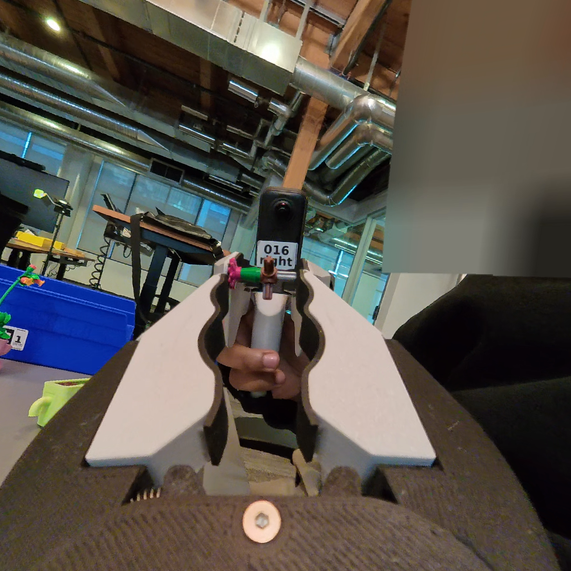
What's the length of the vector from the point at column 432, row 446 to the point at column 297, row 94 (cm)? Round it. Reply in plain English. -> Close to 339 cm.
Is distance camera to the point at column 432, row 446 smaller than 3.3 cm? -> No
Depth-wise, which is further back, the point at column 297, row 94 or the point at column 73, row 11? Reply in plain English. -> The point at column 73, row 11, by depth.
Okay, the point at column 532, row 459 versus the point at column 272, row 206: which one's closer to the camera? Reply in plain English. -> Should be the point at column 532, row 459.
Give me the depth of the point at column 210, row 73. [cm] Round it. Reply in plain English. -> The depth is 367 cm.
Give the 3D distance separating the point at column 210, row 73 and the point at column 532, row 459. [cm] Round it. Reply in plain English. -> Close to 437 cm.
